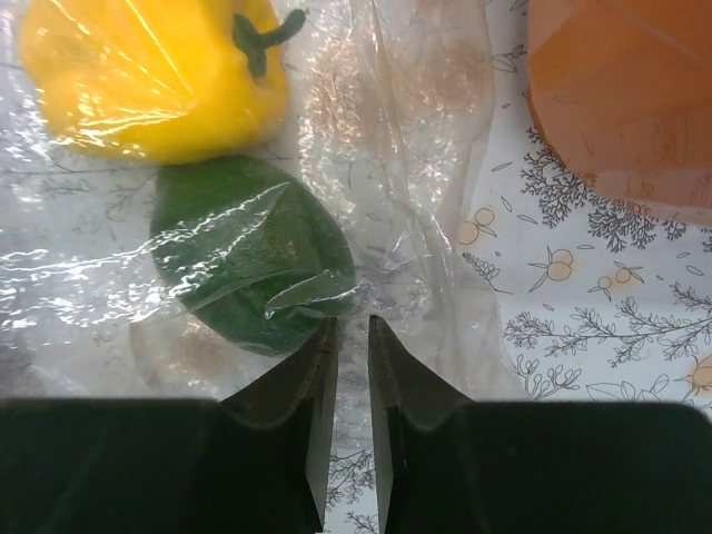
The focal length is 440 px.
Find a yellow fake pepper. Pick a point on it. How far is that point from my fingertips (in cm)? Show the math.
Where the fingertips would meet: pixel (352, 328), depth ≈ 14.9 cm
Yellow fake pepper: pixel (151, 80), depth ≈ 13.7 cm
Forward = object depth - fingertip depth = 13.7 - 14.9 = -1.2 cm
Right of the fingertips ≈ -6.3 cm
Down from the fingertips ≈ -7.9 cm
Total distance = √(forward² + right² + down²) = √((-1.2)² + (-6.3)² + (-7.9)²) = 10.2 cm
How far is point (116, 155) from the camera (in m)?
0.15
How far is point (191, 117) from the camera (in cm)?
14.0
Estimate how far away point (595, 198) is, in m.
0.20
